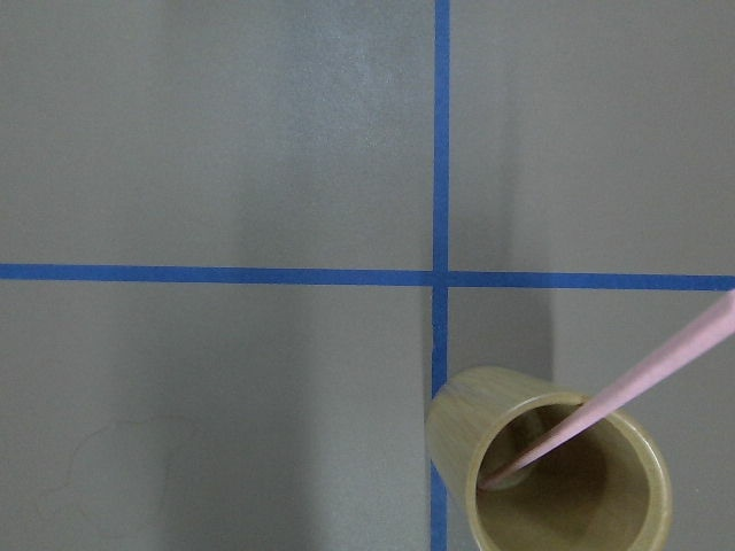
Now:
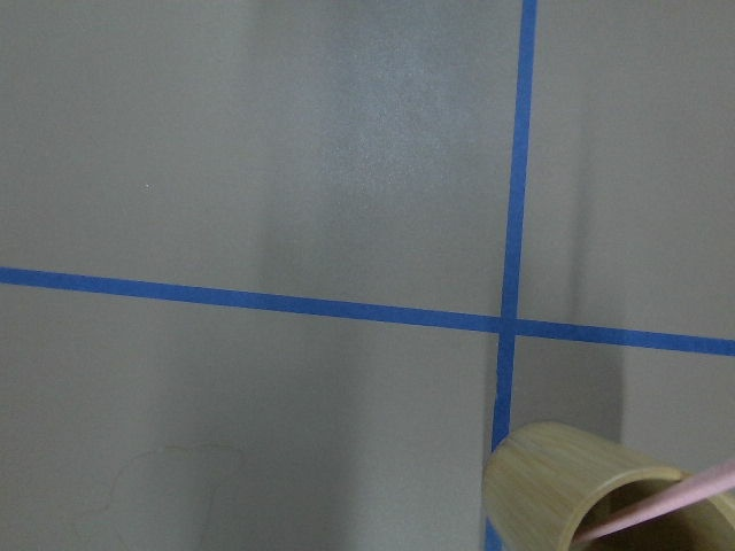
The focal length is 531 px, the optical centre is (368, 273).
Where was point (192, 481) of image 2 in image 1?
[147, 453]
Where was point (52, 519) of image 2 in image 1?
[14, 501]
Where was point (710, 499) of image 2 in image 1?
[607, 419]
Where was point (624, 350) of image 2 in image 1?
[551, 292]
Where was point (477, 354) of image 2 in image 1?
[412, 308]
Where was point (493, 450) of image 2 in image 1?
[433, 397]
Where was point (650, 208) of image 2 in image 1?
[570, 154]
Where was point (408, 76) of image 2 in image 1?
[326, 39]
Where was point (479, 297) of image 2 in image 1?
[411, 254]
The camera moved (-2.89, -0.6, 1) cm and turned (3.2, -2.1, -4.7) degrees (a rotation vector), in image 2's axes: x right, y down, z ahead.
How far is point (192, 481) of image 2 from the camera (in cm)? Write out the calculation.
Match in image 1: (147, 453)
Lens distortion: small
Without the rotation = (147, 453) rotated by (-3.2, 2.1, 4.7) degrees = (150, 465)
Disparity in x = 150 - 192 = -42 px
Pixels from centre = 150 - 368 = -218 px
Depth = (focal length · move right - pixels from centre · move ahead) / disparity = (531 · (-2.89) - (-218) · 1) / (-42) = (-1534.59 - (-218)) / (-42) = -1316.59 / (-42) = 31.3 cm
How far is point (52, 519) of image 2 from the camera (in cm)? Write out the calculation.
Match in image 1: (14, 501)
Lens distortion: small
Without the rotation = (14, 501) rotated by (-3.2, 2.1, 4.7) degrees = (15, 502)
Disparity in x = 15 - 52 = -37 px
Pixels from centre = 15 - 368 = -353 px
Depth = (focal length · move right - pixels from centre · move ahead) / disparity = (531 · (-2.89) - (-353) · 1) / (-37) = (-1534.59 - (-353)) / (-37) = -1181.59 / (-37) = 31.9 cm
